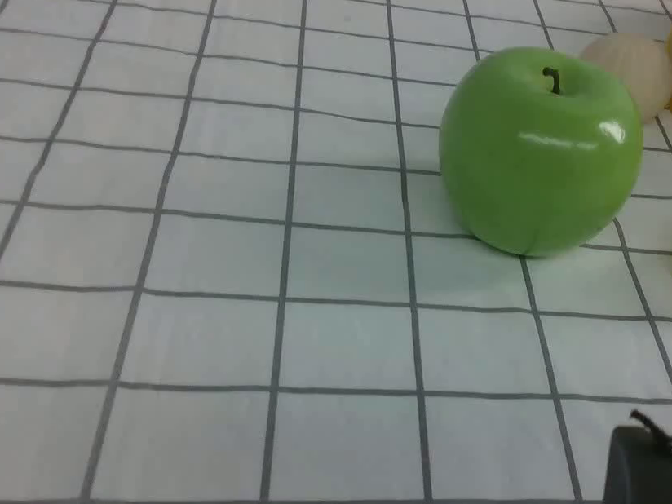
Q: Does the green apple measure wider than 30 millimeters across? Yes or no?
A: Yes
